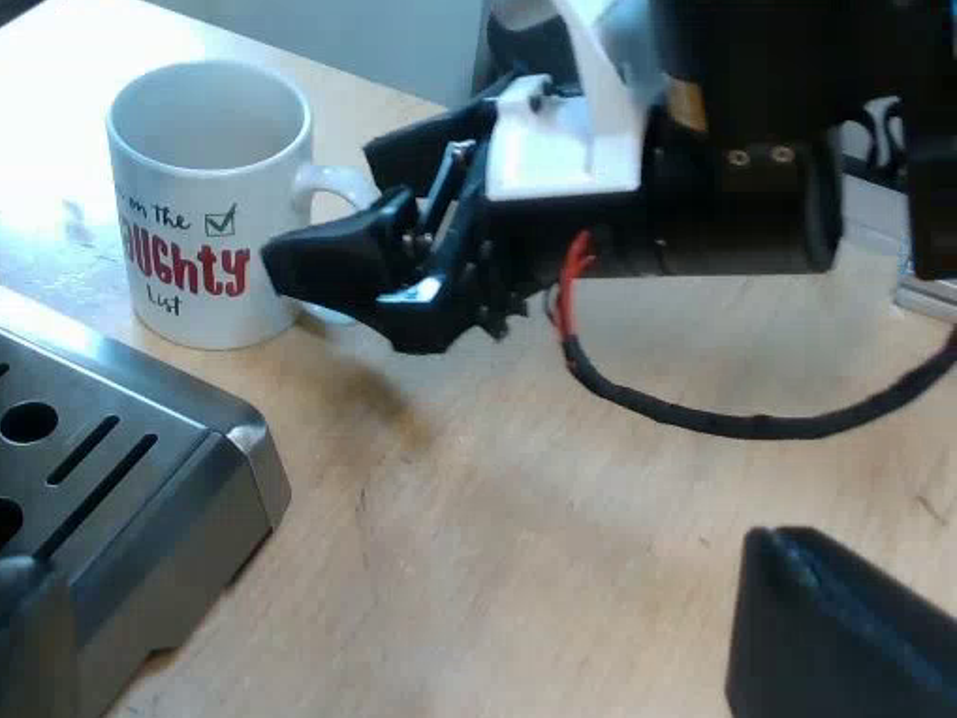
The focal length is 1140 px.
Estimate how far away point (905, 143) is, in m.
0.284
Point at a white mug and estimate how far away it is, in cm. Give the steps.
Pixel: (205, 205)
Edge pixels: (226, 60), (268, 337)
Apparent size = √((268 - 226)² + (337 - 60)²) = 280 px
Actual size ≈ 11.6 cm
Distance = focal length · actual size / apparent size = 1140 · 11.6 / 280 = 47.2 cm
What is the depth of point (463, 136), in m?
0.402
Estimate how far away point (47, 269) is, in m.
0.519
